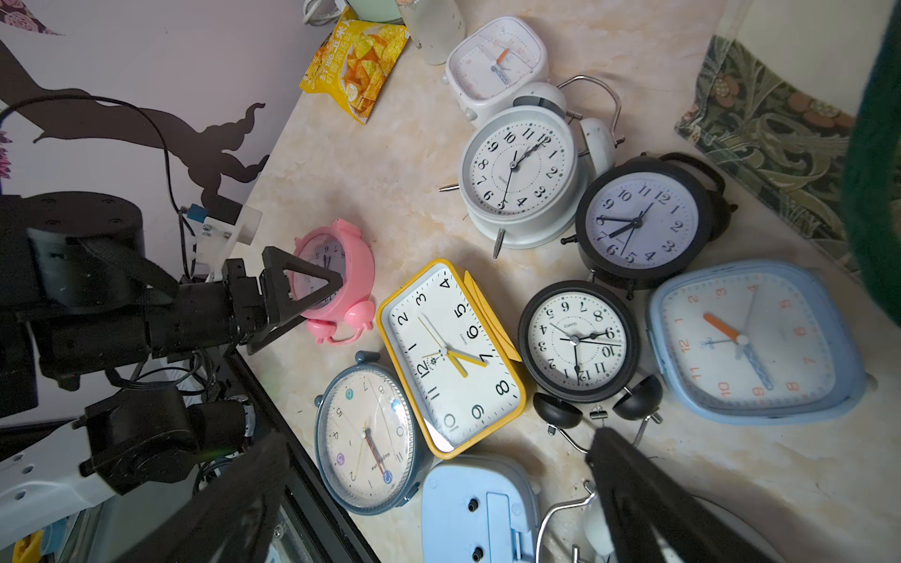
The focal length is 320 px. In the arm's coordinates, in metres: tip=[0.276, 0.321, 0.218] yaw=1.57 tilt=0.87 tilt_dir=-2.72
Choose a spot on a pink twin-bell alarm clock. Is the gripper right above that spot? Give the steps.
Pink twin-bell alarm clock: at (333, 247)
Where the gripper would land: (540, 408)
Gap right in the picture ≈ -0.222 m
Gap up in the picture ≈ 0.158 m
Picture right, in the arm's axes = (cos(yaw), sin(yaw)) = (cos(1.57), sin(1.57)) = (0.001, 1.000)
Picture up, in the arm's axes = (-sin(yaw), cos(yaw)) = (-1.000, 0.001)
Move = gap right × picture right + gap up × picture up = -0.222 × (0.001, 1.000) + 0.158 × (-1.000, 0.001) = (-0.158, -0.222) m
Target = tip + move = (0.276, 0.321) + (-0.158, -0.222) = (0.118, 0.099) m
Length of the move = √((-0.158)² + (-0.222)²) = 0.272 m
Lined up (within 0.02 m)? 0.272 ≥ 0.02, so no
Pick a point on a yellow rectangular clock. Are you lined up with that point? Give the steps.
Yellow rectangular clock: at (452, 350)
Where the gripper would land: (540, 408)
Gap right in the picture ≈ -0.076 m
Gap up in the picture ≈ 0.043 m
Picture right, in the arm's axes = (cos(yaw), sin(yaw)) = (cos(1.57), sin(1.57)) = (0.001, 1.000)
Picture up, in the arm's axes = (-sin(yaw), cos(yaw)) = (-1.000, 0.001)
Move = gap right × picture right + gap up × picture up = -0.076 × (0.001, 1.000) + 0.043 × (-1.000, 0.001) = (-0.043, -0.076) m
Target = tip + move = (0.276, 0.321) + (-0.043, -0.076) = (0.233, 0.245) m
Length of the move = √((-0.043)² + (-0.076)²) = 0.087 m
Lined up (within 0.02 m)? 0.087 ≥ 0.02, so no
